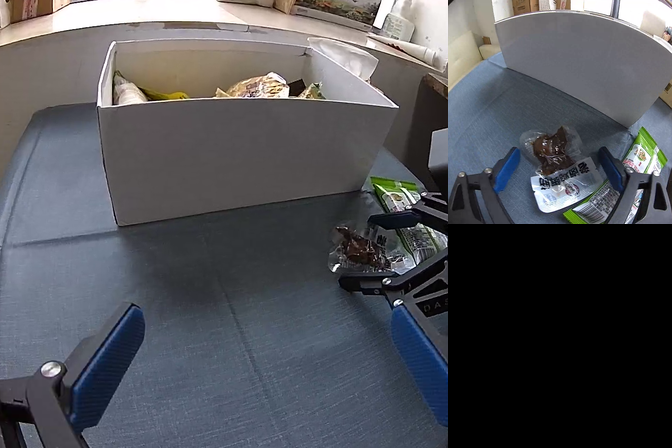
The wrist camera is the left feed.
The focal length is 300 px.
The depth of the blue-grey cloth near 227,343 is 207 mm.
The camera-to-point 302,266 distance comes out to 259 mm.
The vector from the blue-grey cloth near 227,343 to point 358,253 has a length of 145 mm.
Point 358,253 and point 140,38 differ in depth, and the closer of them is point 358,253.
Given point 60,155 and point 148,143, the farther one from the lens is point 60,155.
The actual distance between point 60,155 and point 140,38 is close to 223 mm.
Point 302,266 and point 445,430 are 204 mm apart.
